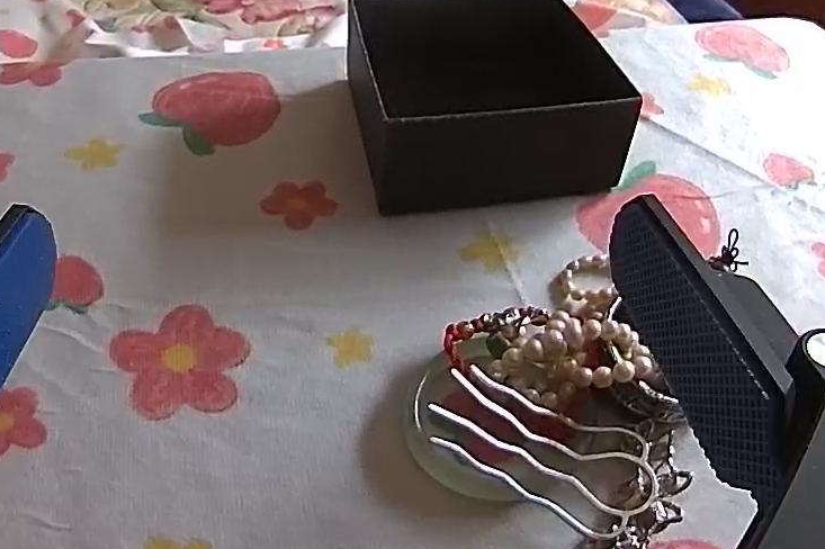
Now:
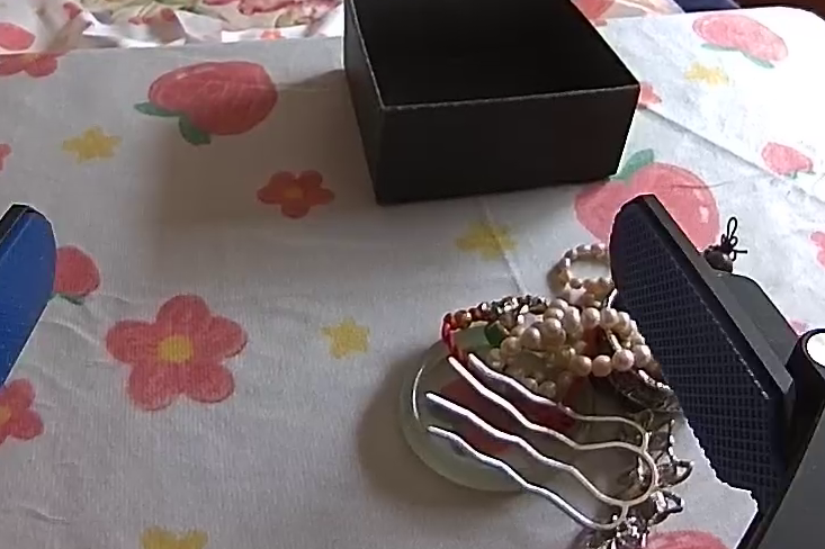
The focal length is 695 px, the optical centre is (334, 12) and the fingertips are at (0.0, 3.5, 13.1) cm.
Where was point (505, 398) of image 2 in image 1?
[506, 409]
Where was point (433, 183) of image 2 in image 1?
[437, 195]
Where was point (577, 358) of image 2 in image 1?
[579, 369]
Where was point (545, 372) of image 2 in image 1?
[546, 383]
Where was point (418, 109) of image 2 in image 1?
[421, 121]
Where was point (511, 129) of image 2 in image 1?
[514, 141]
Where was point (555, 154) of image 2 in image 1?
[557, 166]
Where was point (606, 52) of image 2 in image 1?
[608, 63]
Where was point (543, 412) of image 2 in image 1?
[544, 422]
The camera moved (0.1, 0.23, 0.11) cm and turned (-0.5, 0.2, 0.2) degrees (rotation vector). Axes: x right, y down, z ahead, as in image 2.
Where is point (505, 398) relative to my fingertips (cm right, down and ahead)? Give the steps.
In image 1: (506, 409)
Lens distortion: too large to triangulate
Depth ≈ 21.6 cm
Right of the camera ≈ 6.1 cm
Down from the camera ≈ 13.9 cm
Offset = (right, down, depth) - fingertips = (6.1, 13.9, 21.6) - (0.0, 3.5, 13.1) = (6.1, 10.4, 8.5) cm
Would closing now pinch that exact spot? no
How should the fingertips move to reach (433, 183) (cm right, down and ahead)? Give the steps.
In image 1: (437, 195)
Lens distortion: small
Corrected for the turn = (437, 195) rotated by (0.5, -0.2, -0.2) degrees = (435, 188)
Parallax in y = 188 - 183 = 5 px, too small to triangulate
Depth ≈ 31.7 cm
Right of the camera ≈ 4.7 cm
Down from the camera ≈ 8.1 cm
Offset = (right, down, depth) - fingertips = (4.7, 8.1, 31.7) - (0.0, 3.5, 13.1) = (4.7, 4.6, 18.6) cm
Would closing now pinch that exact spot? no
